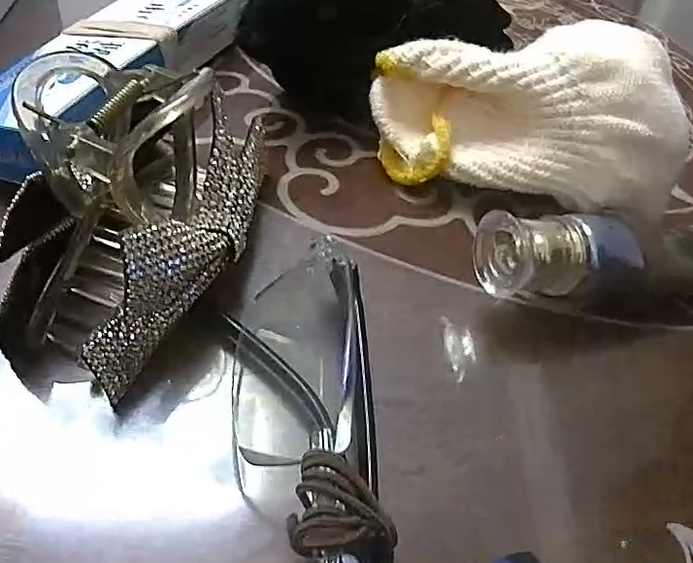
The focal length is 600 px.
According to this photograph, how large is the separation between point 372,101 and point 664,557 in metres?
0.148

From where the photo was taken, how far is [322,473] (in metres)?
0.108

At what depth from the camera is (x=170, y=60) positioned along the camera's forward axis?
189 millimetres

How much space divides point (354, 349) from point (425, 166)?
6.9 centimetres

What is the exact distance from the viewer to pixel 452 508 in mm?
121

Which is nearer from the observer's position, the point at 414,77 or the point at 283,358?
the point at 283,358

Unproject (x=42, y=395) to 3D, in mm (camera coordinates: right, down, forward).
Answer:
(-69, 25, 122)

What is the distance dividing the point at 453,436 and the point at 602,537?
44 millimetres

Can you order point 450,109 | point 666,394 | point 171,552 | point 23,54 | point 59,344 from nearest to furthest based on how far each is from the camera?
1. point 171,552
2. point 59,344
3. point 666,394
4. point 450,109
5. point 23,54

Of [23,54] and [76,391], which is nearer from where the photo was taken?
[76,391]

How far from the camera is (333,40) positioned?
175mm

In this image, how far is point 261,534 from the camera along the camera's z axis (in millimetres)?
110

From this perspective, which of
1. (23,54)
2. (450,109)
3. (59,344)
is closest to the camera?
(59,344)

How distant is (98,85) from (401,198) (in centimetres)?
9.7

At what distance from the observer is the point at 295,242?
0.538 feet

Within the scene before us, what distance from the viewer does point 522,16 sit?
0.310 meters

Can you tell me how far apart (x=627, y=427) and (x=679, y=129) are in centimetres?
9.1

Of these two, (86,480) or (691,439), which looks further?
(691,439)

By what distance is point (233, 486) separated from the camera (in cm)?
11.6

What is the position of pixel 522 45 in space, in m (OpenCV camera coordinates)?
(0.093, -0.122, 0.281)

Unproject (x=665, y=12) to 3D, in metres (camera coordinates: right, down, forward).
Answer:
(0.265, -0.226, 0.401)

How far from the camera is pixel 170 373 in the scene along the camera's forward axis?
13.1 cm
